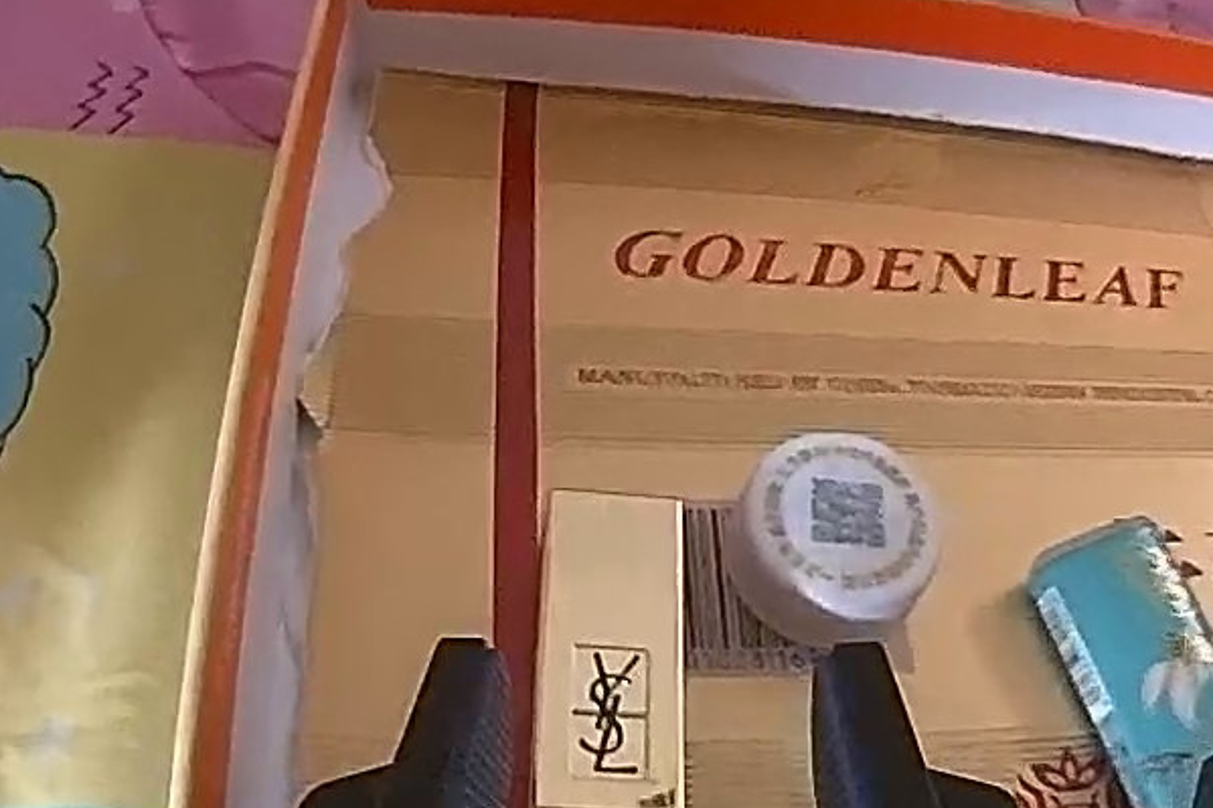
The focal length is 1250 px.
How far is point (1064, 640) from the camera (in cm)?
17.0
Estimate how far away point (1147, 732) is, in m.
0.16
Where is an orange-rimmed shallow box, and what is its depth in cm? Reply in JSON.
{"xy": [266, 385], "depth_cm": 16.1}
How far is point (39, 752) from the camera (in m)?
0.14
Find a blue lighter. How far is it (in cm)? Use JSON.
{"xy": [1161, 709], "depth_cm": 16.0}
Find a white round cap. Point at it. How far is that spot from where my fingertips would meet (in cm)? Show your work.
Where the fingertips would meet: at (666, 679), depth ~ 13.1 cm
White round cap: at (837, 537), depth ~ 16.9 cm
Ahead = object depth - fingertip depth = 16.9 - 13.1 = 3.8 cm
Right of the fingertips ~ 2.3 cm
Down from the fingertips ~ -1.0 cm
Straight-line distance = sqrt(ahead**2 + right**2 + down**2) = sqrt(3.8**2 + 2.3**2 + (-1.0)**2) = 4.6 cm
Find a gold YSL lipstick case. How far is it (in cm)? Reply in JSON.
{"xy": [610, 709], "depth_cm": 14.4}
